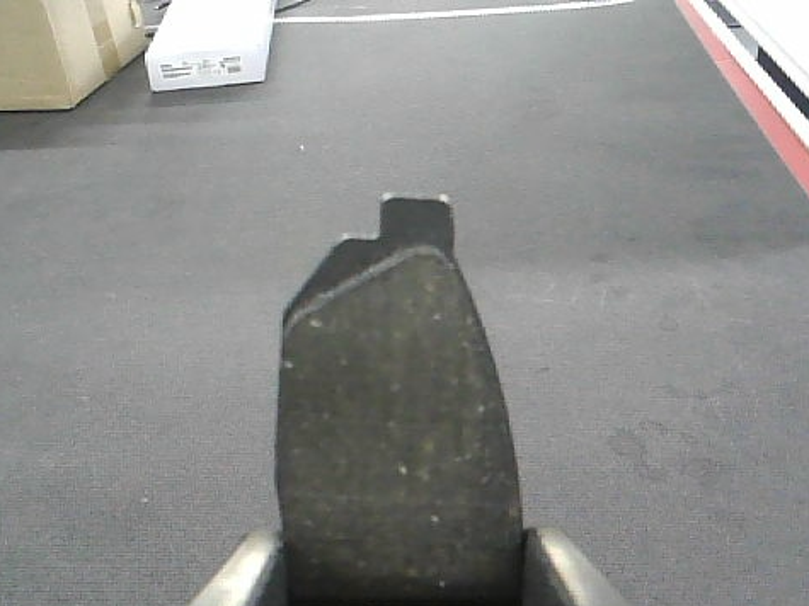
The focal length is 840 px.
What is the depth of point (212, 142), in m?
0.90
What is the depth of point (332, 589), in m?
0.12
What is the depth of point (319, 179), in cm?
80.1
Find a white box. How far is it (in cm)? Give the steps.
Position in the image: (208, 43)
Edge pixels: (150, 45), (269, 45)
Apparent span = 269 - 150 = 119 px
True span ≈ 14.4 cm
Depth = focal length * true span / apparent span = 840 * 14.4 / 119 = 101.6 cm
